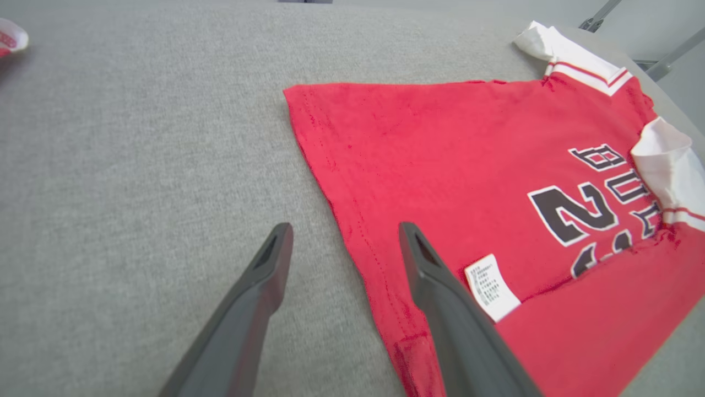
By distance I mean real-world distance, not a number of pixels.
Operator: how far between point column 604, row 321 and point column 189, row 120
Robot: 27.0 cm
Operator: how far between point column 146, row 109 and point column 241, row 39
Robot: 9.5 cm
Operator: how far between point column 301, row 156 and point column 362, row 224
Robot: 5.6 cm
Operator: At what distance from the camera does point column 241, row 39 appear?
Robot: 21.1 cm
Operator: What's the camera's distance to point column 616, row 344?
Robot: 14.6 cm
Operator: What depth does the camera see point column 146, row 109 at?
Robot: 15.7 cm
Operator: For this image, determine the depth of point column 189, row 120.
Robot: 16.0 cm
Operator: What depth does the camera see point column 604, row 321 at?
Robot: 15.1 cm
